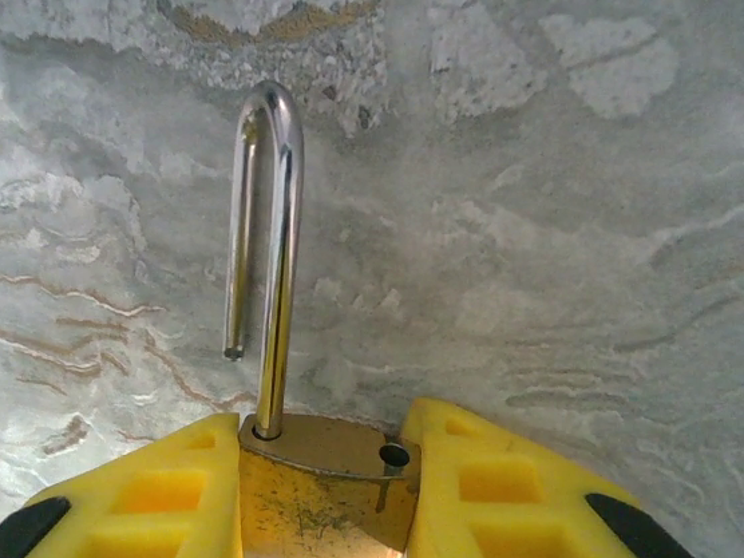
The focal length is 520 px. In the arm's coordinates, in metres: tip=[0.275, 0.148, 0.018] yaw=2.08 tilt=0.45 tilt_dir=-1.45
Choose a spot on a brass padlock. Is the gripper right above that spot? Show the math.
Brass padlock: at (325, 495)
Going straight down, the gripper lands at: (326, 439)
Gap right in the image ≈ 0.007 m
Gap up in the image ≈ 0.004 m
Image right, in the arm's axes = (cos(yaw), sin(yaw)) = (cos(2.08), sin(2.08)) = (-0.487, 0.873)
Image up, in the arm's axes = (-sin(yaw), cos(yaw)) = (-0.873, -0.487)
Move = gap right * image right + gap up * image up = 0.007 * (-0.487, 0.873) + 0.004 * (-0.873, -0.487) = (-0.007, 0.004) m
Target = tip + move = (0.275, 0.148) + (-0.007, 0.004) = (0.268, 0.152) m
Distance to move = sqrt((-0.007)^2 + 0.004^2) = 0.008 m
Lined up (within 0.02 m)? 0.008 < 0.02, so yes
